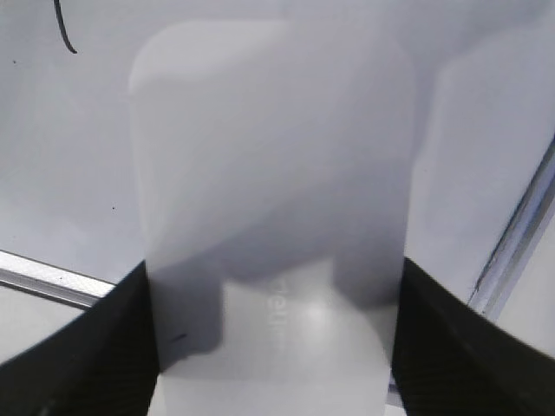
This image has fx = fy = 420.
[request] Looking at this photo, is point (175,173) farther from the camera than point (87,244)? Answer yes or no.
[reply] No.
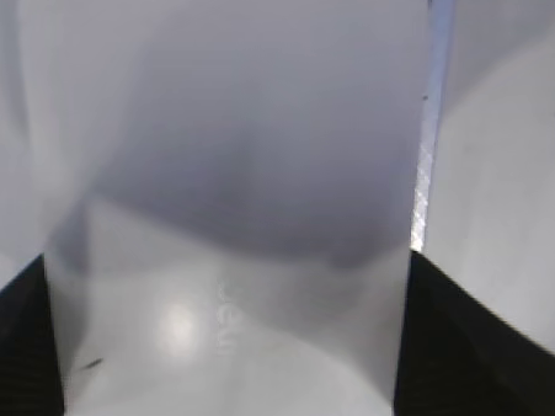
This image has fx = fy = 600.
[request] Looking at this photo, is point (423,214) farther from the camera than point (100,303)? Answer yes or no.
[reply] Yes.
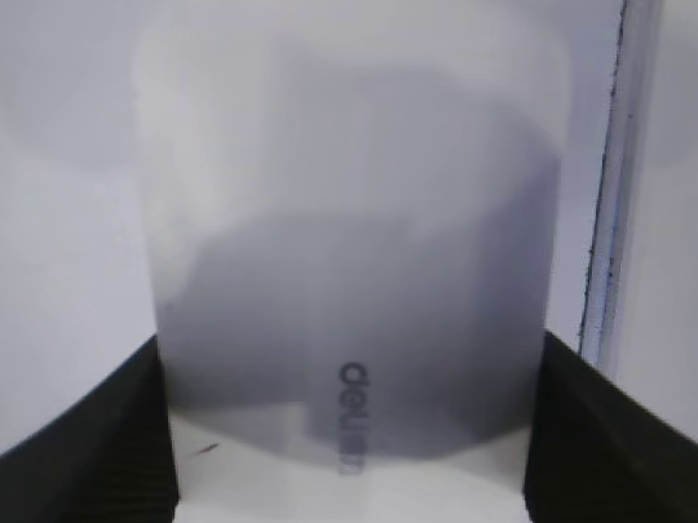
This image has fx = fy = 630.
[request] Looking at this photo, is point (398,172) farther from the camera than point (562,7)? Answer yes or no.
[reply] No.
